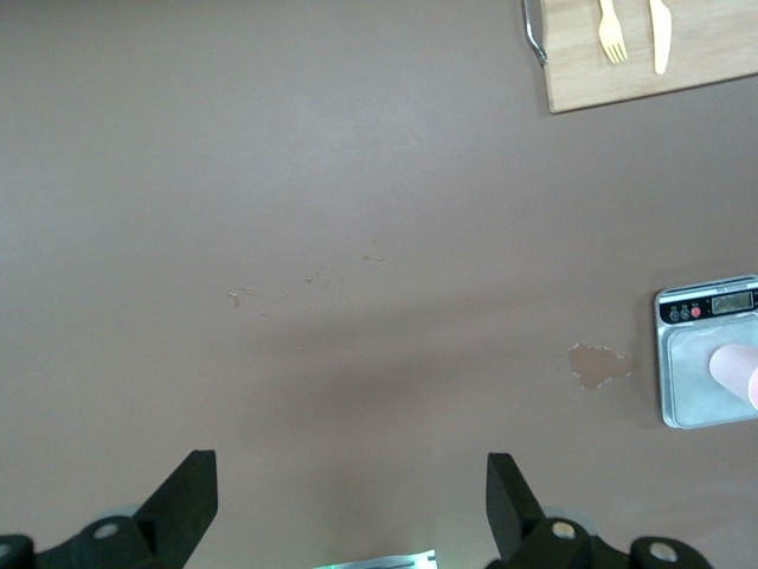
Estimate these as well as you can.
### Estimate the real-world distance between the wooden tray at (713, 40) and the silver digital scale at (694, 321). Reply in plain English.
The vector from the wooden tray at (713, 40) to the silver digital scale at (694, 321) has a length of 13.9 inches.

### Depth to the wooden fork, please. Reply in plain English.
Relative to the camera, the wooden fork sits at a depth of 21.8 inches.

